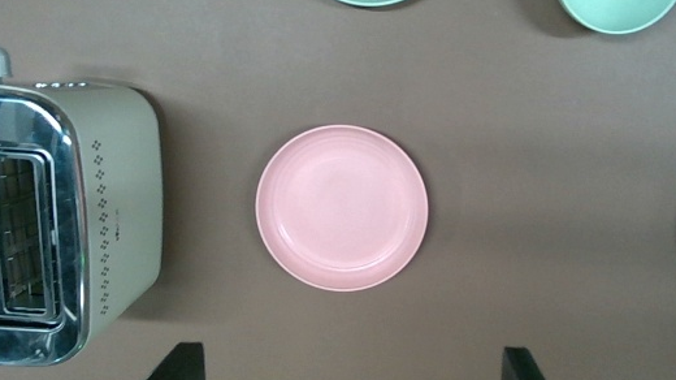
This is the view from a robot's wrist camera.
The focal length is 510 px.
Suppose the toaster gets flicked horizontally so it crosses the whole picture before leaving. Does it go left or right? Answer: Right.
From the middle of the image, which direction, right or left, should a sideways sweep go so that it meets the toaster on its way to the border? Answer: Left.
